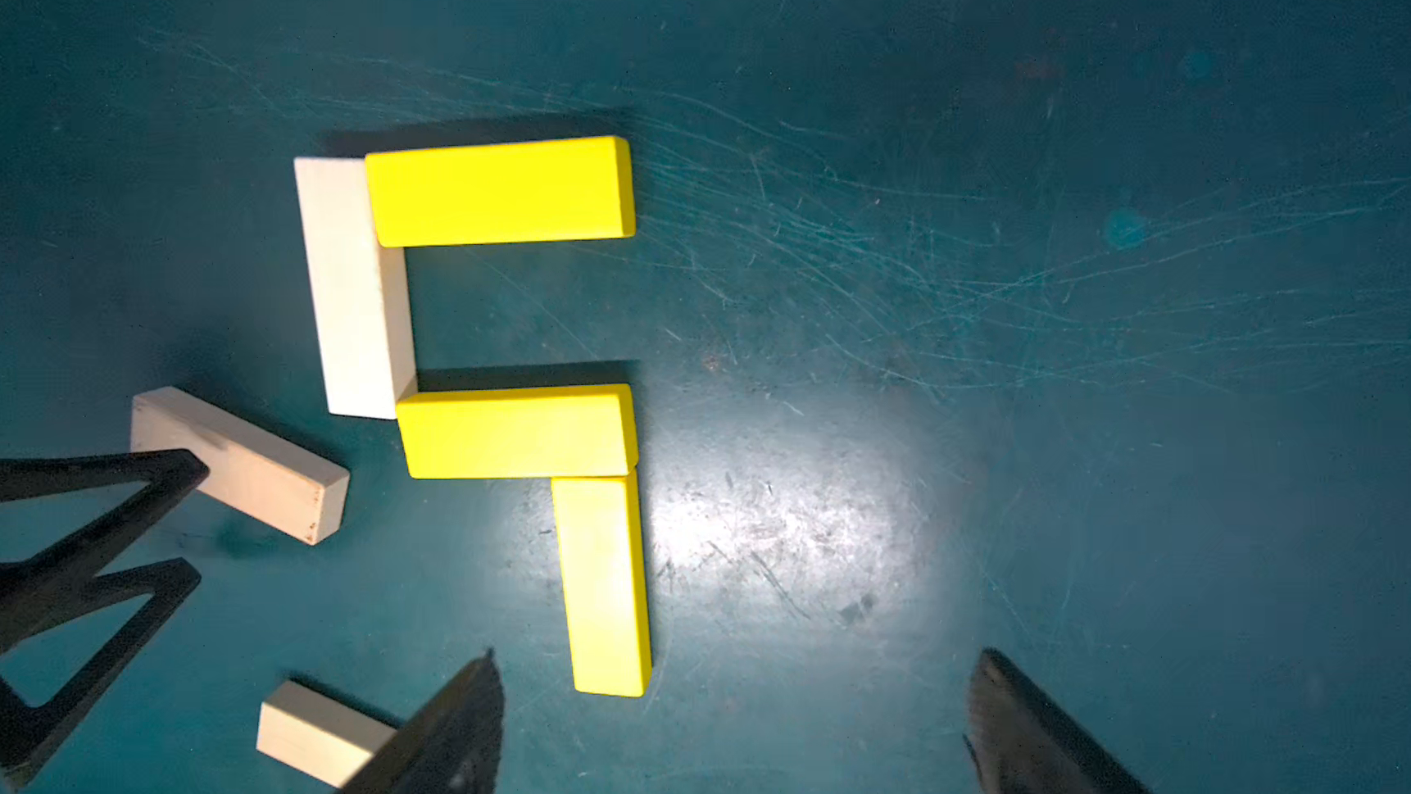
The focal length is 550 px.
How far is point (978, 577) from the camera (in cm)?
20.8
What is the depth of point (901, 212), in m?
0.18
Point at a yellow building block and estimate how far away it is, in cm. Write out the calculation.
Location: (542, 432)
Edges: (402, 439), (635, 429)
Size in pixels = √((635 − 402)² + (439 − 429)²) = 233 px
Physical size ≈ 9.0 cm
Distance from the camera = focal length × physical size ÷ size in pixels = 550 × 9.0 ÷ 233 = 21.2 cm
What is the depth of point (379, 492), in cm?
23.1
